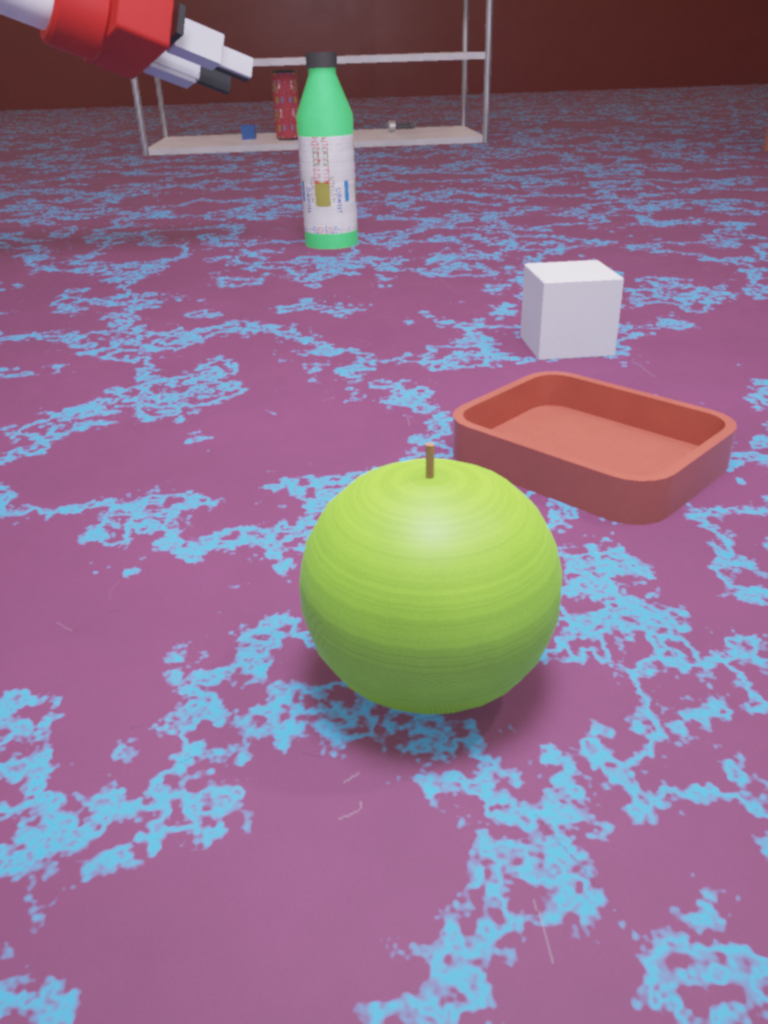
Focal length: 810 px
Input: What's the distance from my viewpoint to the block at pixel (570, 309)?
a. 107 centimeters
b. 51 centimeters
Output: b. 51 centimeters
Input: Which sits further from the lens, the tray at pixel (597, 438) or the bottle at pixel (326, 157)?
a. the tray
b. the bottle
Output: b. the bottle
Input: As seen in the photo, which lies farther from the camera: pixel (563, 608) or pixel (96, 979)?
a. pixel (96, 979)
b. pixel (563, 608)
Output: b. pixel (563, 608)
